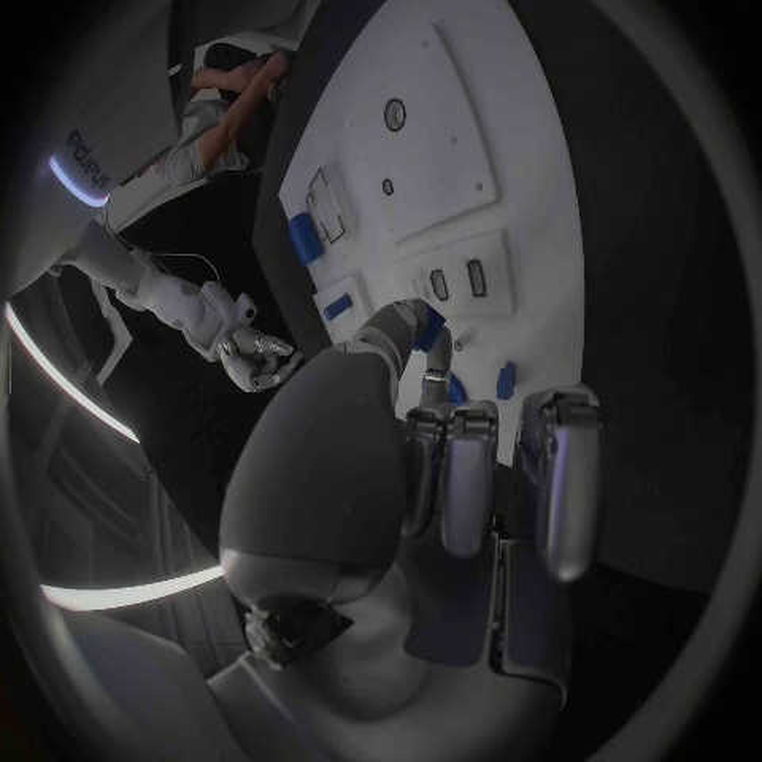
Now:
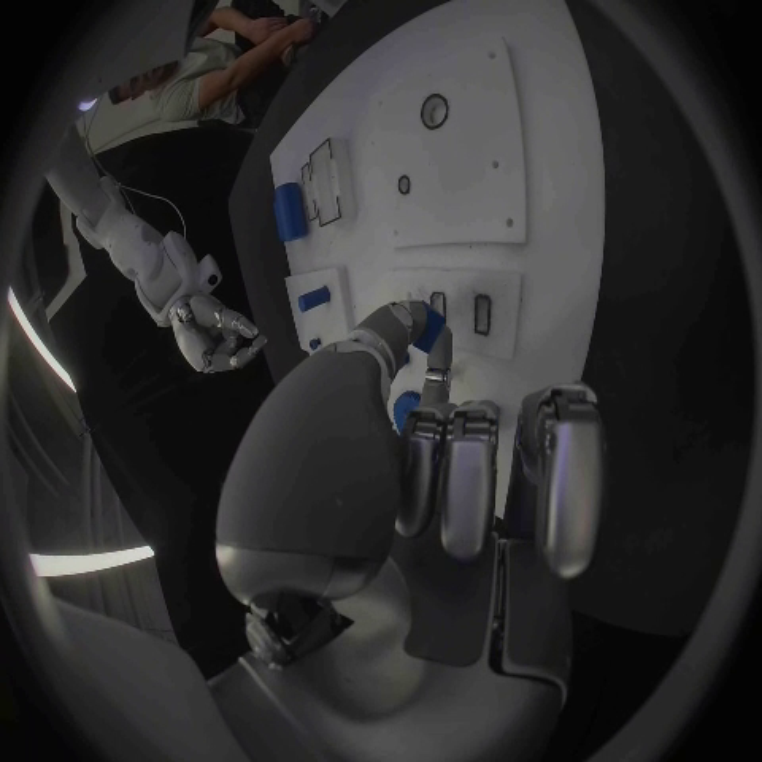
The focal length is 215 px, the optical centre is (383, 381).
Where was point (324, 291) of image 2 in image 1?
[346, 298]
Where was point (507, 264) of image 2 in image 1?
[488, 225]
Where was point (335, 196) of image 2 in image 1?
[337, 214]
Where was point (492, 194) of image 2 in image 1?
[458, 167]
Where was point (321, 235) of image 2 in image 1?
[334, 251]
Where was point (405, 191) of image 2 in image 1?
[390, 192]
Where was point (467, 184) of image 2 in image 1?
[436, 168]
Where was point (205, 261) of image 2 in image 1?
[241, 299]
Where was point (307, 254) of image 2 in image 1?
[326, 270]
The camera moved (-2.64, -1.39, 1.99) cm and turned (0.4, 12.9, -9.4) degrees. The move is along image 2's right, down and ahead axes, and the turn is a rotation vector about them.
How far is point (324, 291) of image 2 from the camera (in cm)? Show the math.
In image 1: (346, 298)
Lens distortion: too large to triangulate
Depth by eye ~ 24.5 cm
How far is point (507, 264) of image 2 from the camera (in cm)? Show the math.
In image 1: (488, 225)
Lens distortion: too large to triangulate
Depth by eye ~ 12.5 cm
